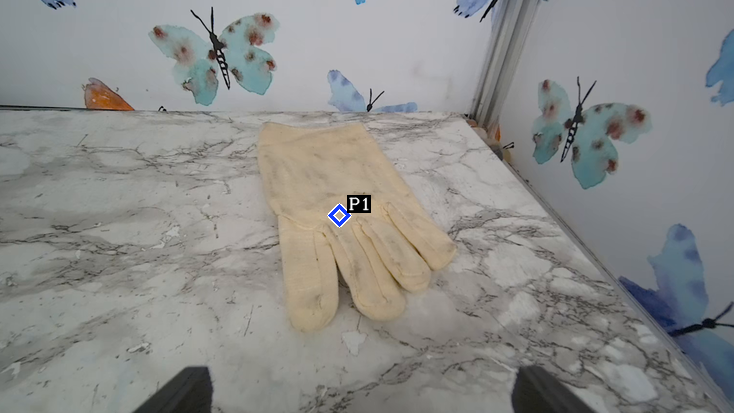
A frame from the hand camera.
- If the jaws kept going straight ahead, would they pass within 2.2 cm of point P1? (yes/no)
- No
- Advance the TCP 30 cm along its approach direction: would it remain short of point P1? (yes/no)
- No
